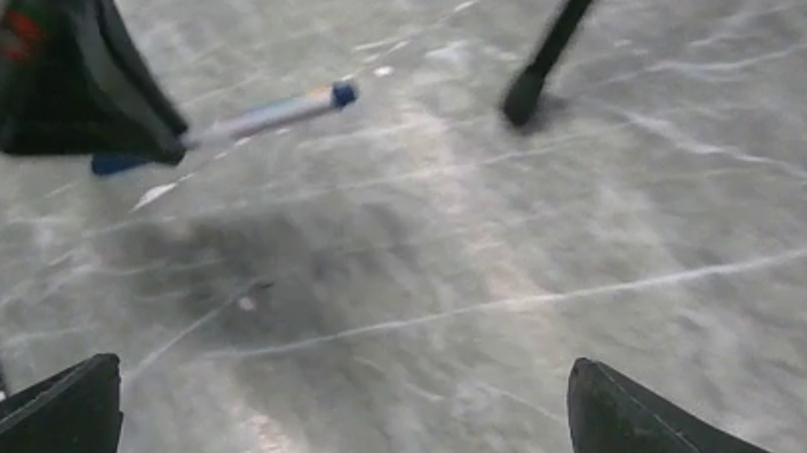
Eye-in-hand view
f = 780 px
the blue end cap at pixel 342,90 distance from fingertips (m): 0.20
